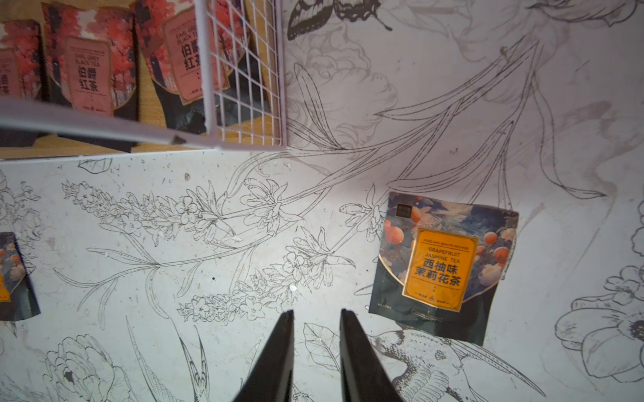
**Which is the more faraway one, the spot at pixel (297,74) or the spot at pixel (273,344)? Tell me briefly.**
The spot at pixel (297,74) is more distant.

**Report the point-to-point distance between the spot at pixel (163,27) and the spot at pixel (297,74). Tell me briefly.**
Approximately 3.7 inches.

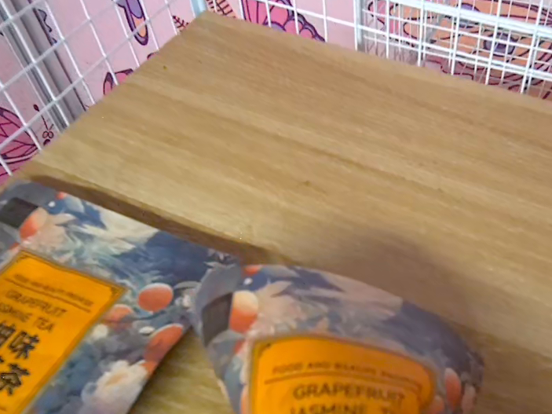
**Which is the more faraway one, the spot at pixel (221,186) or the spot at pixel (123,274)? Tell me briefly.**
The spot at pixel (221,186) is more distant.

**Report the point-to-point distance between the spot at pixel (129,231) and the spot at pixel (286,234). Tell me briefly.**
Approximately 1.7 inches.

